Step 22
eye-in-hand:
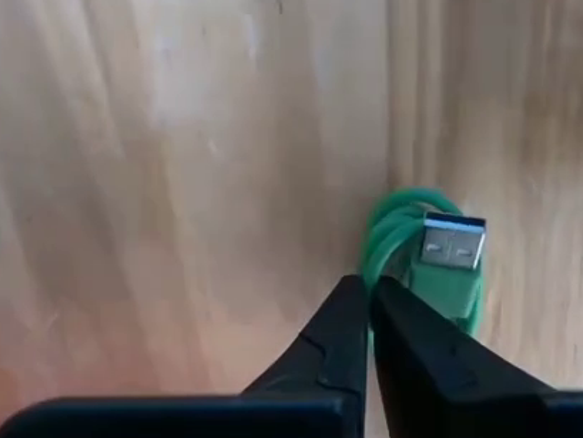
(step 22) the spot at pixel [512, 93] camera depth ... 11cm.
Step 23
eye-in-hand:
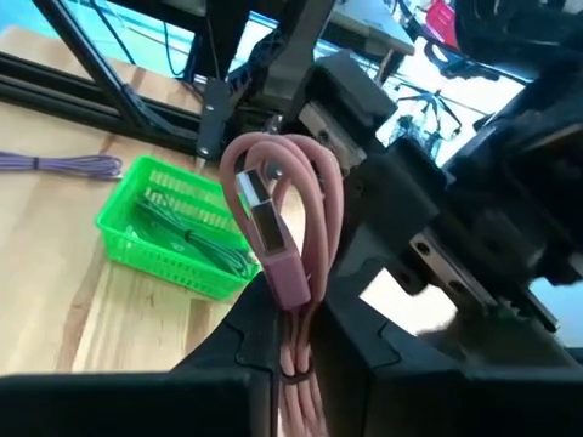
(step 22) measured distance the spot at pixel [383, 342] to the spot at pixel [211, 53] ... 7cm.
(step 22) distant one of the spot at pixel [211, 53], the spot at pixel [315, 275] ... The spot at pixel [315, 275].
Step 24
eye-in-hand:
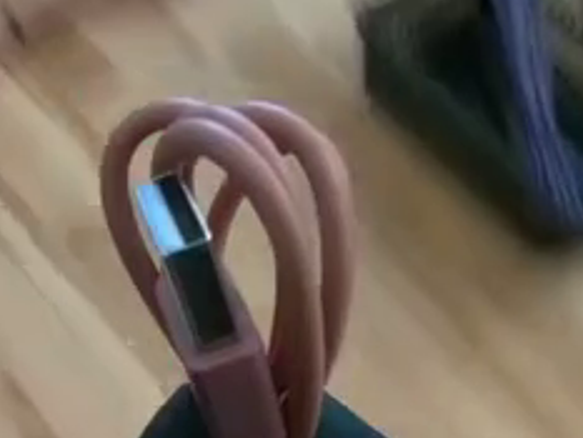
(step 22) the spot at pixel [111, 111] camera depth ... 11cm.
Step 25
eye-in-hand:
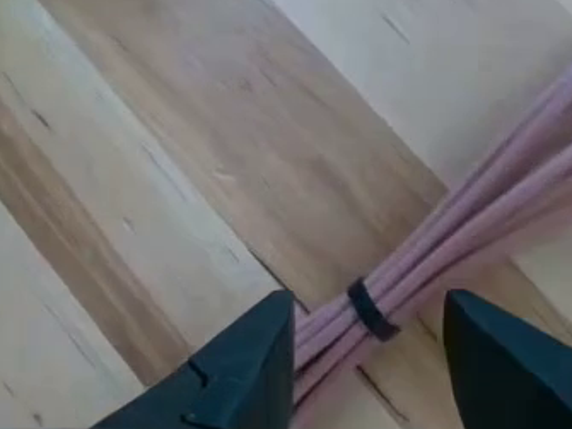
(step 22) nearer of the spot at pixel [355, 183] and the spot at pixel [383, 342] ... The spot at pixel [383, 342].
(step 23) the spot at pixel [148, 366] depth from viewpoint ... 32cm.
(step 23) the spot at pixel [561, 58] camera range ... 19cm.
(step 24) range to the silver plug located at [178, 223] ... 8cm.
